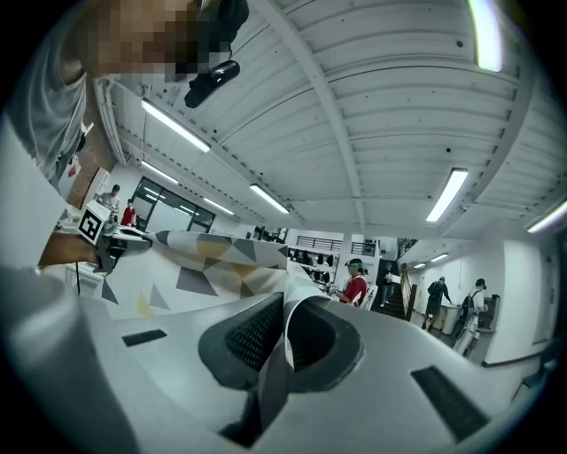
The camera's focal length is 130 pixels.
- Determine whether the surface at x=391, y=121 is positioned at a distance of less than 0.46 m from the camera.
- no
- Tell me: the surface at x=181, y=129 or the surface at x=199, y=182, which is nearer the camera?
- The surface at x=181, y=129, it seems.
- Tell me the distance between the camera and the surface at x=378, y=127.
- Its depth is about 1.07 m.
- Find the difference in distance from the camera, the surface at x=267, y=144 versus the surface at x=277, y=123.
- Estimated 0.39 m.
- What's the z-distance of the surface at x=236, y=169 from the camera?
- About 2.29 m.
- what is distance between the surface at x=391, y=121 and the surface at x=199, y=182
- ~4.30 m
